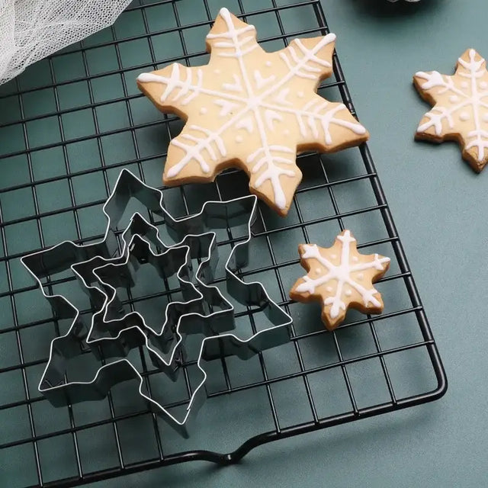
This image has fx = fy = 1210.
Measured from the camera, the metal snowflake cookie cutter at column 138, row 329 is 43.1 cm away.
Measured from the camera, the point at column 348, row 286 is 44.5 cm away.
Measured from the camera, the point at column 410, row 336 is 46.1 cm away.
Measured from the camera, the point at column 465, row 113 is 48.8 cm away.
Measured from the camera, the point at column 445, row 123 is 48.9 cm away.
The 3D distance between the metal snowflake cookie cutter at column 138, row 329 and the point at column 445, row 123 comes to 15.5 cm.
